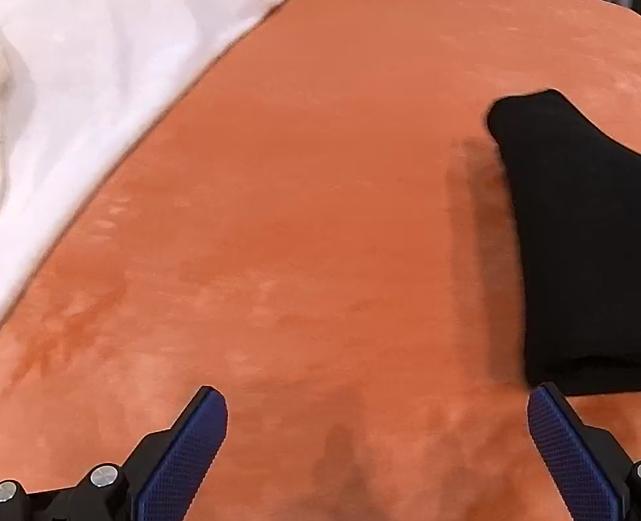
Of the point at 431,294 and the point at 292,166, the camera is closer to the point at 431,294.
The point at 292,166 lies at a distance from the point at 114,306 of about 0.19 m.
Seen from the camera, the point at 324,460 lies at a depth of 0.18 m.
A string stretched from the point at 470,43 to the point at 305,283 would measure 0.56 m.
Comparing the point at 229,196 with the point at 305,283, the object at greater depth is the point at 229,196.
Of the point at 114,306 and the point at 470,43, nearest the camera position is the point at 114,306.
